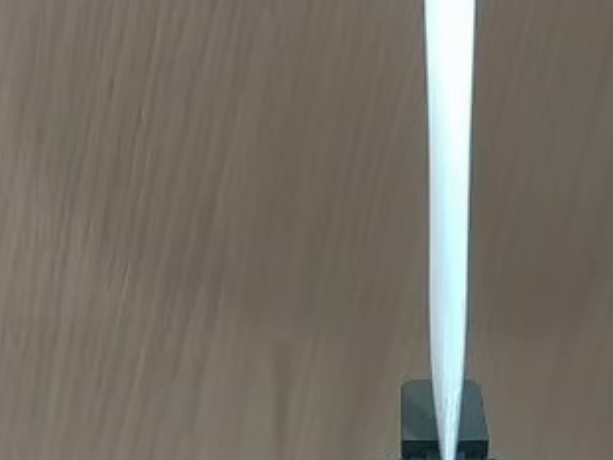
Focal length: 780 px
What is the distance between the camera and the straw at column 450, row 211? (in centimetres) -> Approx. 15.1 centimetres
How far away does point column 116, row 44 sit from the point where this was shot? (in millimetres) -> Approx. 273 millimetres
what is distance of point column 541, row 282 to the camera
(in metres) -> Approx. 0.461 metres
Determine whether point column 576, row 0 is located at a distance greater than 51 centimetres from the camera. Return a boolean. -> False
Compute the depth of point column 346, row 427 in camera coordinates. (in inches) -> Approx. 15.6 inches
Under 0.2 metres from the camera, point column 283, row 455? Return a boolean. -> False
